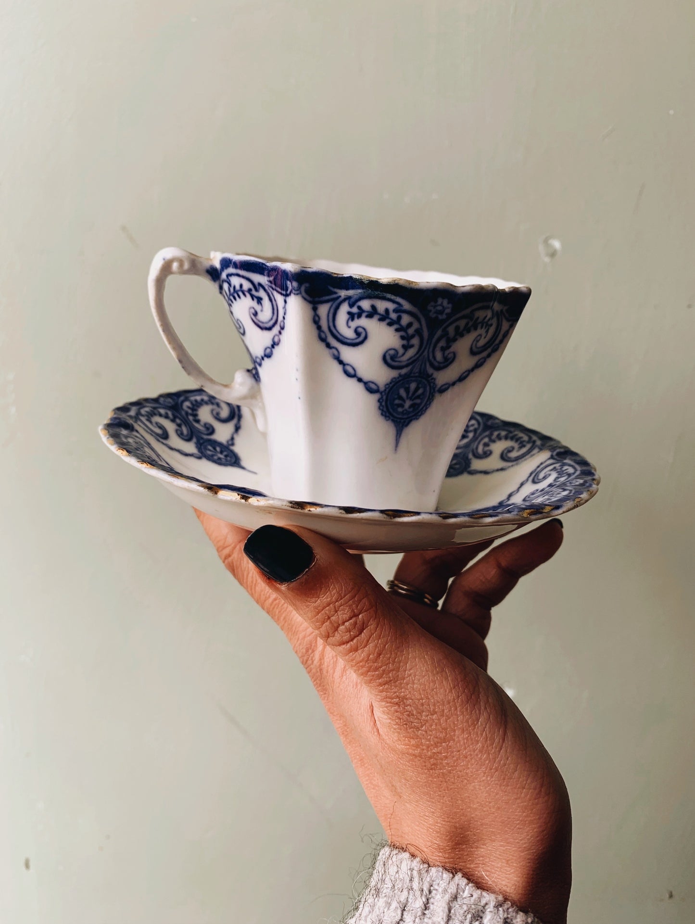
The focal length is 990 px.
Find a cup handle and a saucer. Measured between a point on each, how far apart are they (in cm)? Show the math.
Cup handle: at (172, 339), depth ≈ 28.2 cm
Saucer: at (241, 478), depth ≈ 29.9 cm
Difference across the image ≈ 4.4 cm
Depth difference = 29.9 − 28.2 = 1.7 cm
Distance = √(difference across the image² + depth difference²) = √(4.4² + 1.7²) = 4.7 cm
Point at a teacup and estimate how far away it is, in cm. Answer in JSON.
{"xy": [351, 370], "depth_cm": 25.7}
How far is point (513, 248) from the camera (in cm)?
38.0
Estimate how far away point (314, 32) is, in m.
0.354
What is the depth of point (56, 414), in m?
0.386
